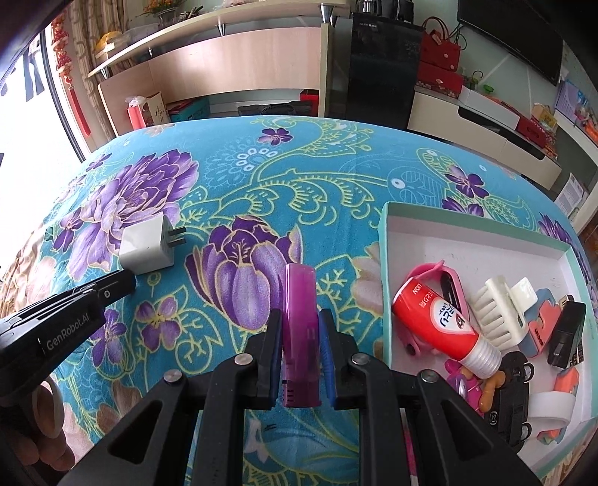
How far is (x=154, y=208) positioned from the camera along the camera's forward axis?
0.672 feet

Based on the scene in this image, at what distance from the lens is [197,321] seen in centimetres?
14.0

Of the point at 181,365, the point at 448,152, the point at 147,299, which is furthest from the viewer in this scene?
the point at 448,152

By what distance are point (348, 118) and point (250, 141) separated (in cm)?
99.4

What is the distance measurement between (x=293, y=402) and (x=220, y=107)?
1.82 m

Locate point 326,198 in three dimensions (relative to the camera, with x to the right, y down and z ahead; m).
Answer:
(0.025, -0.053, 0.201)

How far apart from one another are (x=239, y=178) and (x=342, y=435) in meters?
0.23

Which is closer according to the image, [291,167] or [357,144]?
[291,167]

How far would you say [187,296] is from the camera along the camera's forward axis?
0.494 ft

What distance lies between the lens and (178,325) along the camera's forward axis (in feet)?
0.45

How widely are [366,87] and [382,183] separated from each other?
100.7cm

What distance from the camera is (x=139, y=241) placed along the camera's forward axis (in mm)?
148

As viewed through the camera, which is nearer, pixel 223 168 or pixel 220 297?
pixel 220 297

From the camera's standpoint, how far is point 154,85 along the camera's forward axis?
1.01 m

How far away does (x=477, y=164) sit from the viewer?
0.781ft

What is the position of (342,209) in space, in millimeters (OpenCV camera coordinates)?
(39, -41, 193)

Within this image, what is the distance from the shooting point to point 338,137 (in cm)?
25.7
